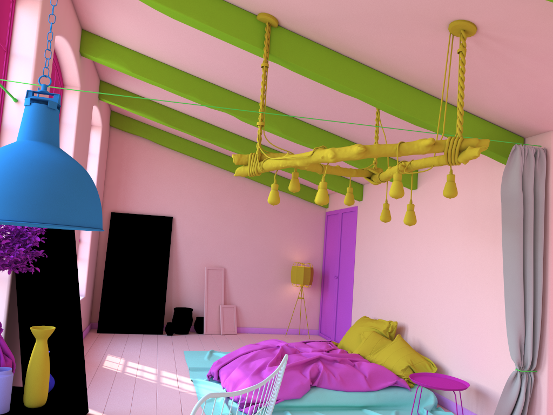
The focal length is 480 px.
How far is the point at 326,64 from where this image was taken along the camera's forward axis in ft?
13.9

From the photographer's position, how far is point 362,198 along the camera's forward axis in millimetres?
8364

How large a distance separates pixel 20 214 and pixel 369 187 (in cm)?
704

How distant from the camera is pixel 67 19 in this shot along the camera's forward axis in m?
4.89

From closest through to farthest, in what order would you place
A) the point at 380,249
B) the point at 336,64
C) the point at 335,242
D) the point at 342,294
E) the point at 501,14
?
the point at 501,14 < the point at 336,64 < the point at 380,249 < the point at 342,294 < the point at 335,242

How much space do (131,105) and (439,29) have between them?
17.5ft

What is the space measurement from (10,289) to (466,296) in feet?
14.8

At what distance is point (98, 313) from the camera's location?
8.97 metres

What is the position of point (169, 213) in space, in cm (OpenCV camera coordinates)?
(-210, 1, 939)

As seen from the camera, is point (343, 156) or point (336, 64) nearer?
point (343, 156)

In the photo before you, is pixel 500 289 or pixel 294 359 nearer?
pixel 500 289

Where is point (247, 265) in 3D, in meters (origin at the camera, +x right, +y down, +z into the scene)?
(-0.60, 1.06, 9.70)

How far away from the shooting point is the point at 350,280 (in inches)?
340

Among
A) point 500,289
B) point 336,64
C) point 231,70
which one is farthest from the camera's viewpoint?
point 231,70

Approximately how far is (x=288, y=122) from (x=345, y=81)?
2007 millimetres

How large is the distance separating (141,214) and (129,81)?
295cm

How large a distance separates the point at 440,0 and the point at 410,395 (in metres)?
4.15

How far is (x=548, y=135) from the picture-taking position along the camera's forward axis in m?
4.40

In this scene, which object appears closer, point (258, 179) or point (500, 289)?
point (500, 289)

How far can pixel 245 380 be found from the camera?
5379 mm

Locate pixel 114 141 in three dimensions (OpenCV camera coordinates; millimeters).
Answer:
(-3119, -1382, 9234)

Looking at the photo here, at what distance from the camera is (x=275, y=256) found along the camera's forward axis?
32.3 feet

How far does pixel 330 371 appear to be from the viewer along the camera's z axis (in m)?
5.45
